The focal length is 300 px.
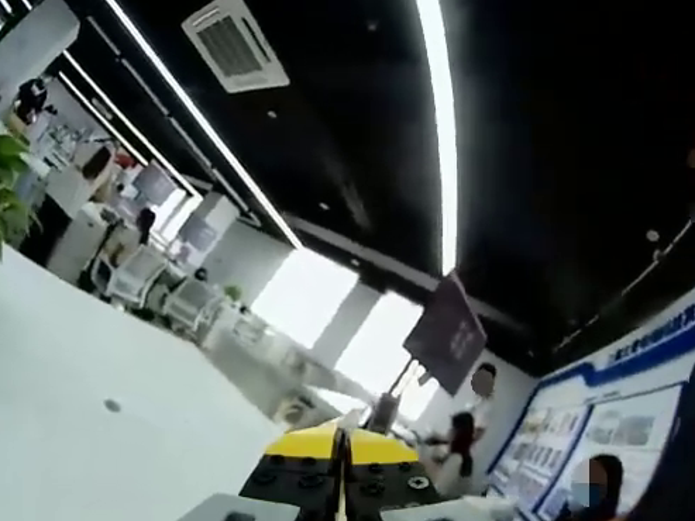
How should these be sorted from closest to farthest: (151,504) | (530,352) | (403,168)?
1. (151,504)
2. (403,168)
3. (530,352)

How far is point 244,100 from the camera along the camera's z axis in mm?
2769

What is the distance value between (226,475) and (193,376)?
499 mm

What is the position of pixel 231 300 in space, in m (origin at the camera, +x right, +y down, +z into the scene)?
(-1.794, 0.601, 4.370)

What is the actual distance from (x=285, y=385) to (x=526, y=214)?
7.167 feet

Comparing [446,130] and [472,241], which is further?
[472,241]

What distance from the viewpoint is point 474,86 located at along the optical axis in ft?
4.842

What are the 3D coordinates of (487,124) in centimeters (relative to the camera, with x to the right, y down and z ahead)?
(91.6, -92.0, 168.1)

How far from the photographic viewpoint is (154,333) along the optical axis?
97.1 centimetres

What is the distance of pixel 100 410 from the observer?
1.174 ft

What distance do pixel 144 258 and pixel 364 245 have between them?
3.152 metres

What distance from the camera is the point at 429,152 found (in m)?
2.240

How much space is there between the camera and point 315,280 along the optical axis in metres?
5.656

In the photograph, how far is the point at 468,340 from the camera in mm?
1272

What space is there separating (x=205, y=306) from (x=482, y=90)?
10.980 ft

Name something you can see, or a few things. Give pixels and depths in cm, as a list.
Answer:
- black ceiling (343,90): 207.0 cm

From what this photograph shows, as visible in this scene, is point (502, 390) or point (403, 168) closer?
point (403, 168)

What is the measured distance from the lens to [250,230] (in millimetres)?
6387
